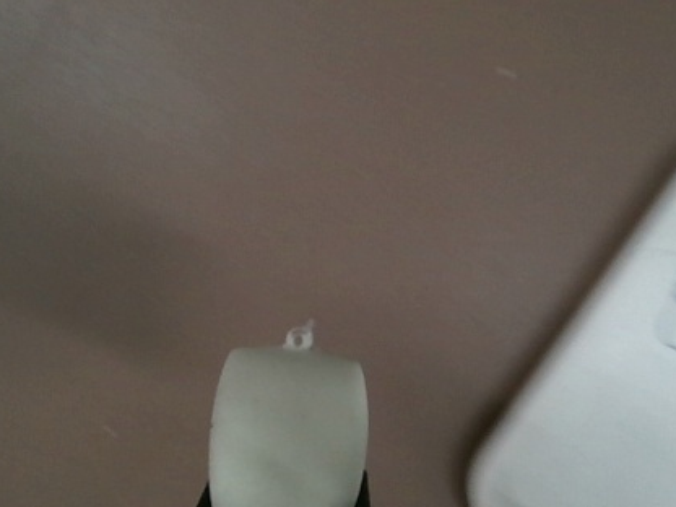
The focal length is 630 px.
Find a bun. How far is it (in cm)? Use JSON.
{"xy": [285, 481], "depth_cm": 13.2}
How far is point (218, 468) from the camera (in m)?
0.137
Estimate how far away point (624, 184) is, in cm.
28.8
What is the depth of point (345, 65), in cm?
27.9
